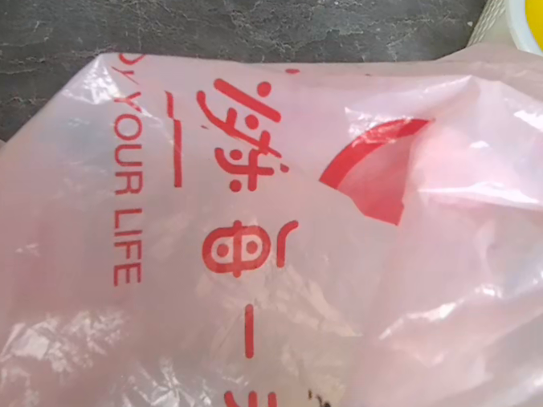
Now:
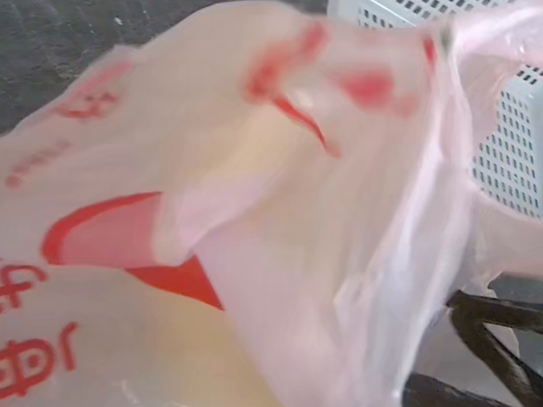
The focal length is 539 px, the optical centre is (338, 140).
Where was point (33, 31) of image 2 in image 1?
out of view
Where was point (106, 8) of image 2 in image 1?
out of view
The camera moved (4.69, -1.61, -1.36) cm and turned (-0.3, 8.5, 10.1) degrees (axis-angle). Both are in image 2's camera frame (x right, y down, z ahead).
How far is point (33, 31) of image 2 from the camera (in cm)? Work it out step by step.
In image 1: out of view, so can't triangulate
Estimated depth ~ 33.5 cm
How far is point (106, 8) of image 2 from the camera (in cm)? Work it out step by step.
In image 1: out of view, so can't triangulate
Estimated depth ~ 36.8 cm
